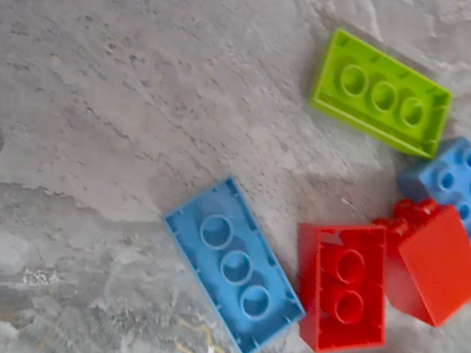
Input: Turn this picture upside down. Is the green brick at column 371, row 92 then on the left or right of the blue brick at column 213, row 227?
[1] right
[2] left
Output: 2
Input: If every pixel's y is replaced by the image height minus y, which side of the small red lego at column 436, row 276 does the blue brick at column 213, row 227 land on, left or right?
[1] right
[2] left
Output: 2
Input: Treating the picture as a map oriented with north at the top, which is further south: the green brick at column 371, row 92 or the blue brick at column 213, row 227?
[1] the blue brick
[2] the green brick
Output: 1
